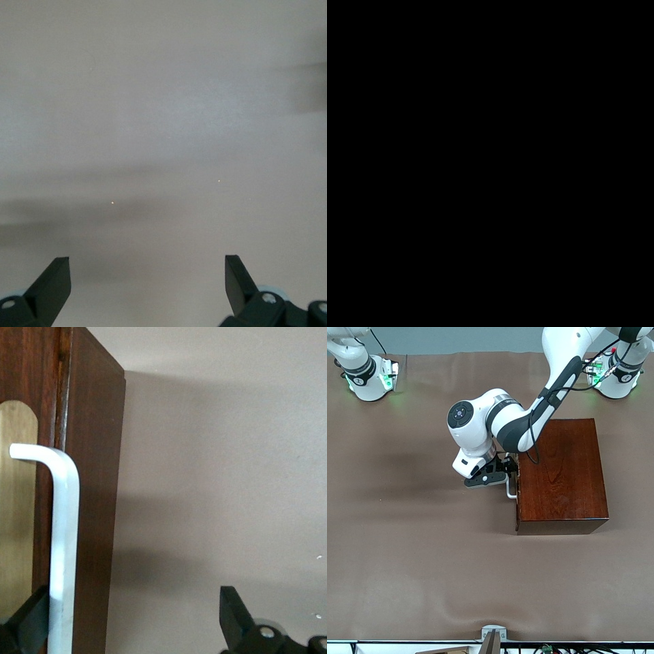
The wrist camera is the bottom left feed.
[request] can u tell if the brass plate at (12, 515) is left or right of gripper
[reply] left
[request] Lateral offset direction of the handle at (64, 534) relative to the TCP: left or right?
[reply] The handle at (64, 534)? left.
